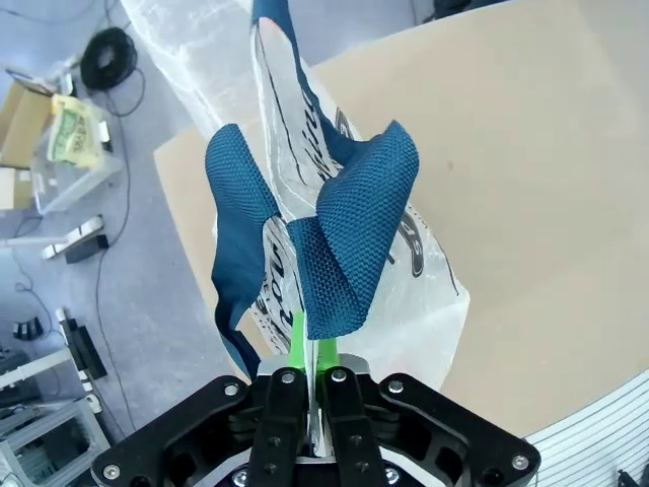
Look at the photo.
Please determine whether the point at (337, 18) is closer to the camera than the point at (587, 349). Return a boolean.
false

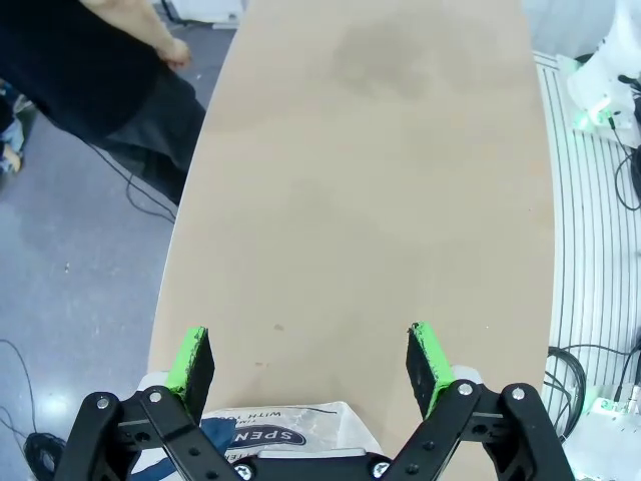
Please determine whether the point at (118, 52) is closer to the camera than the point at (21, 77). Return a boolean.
false

